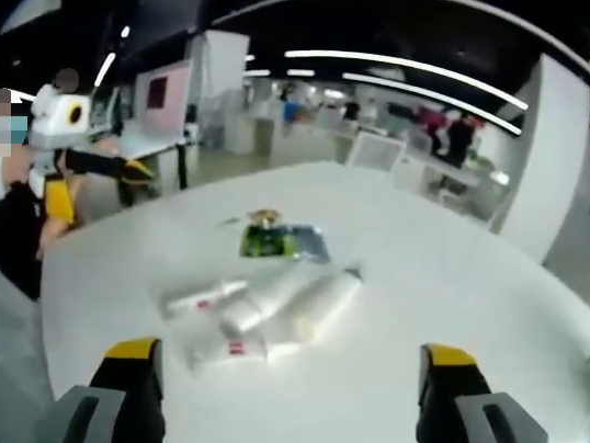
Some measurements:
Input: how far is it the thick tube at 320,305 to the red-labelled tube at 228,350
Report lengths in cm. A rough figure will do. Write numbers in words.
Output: thirteen centimetres
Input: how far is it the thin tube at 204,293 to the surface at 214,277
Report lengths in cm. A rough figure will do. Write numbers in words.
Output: six centimetres
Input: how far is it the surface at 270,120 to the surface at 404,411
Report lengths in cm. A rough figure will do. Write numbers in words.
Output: three hundred thirty-nine centimetres
